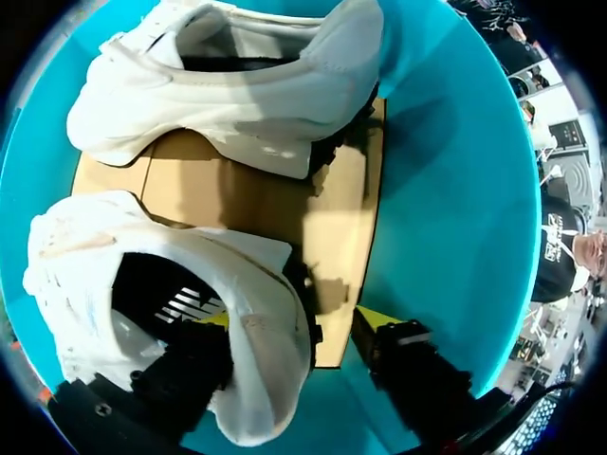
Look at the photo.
Estimate depth: the spot at (402, 147).
approx. 0.134 m
In this picture, how far from the camera is the spot at (417, 83)?
approx. 0.107 m
how much further back is the spot at (377, 107) compared to the spot at (431, 90)
approx. 0.070 m
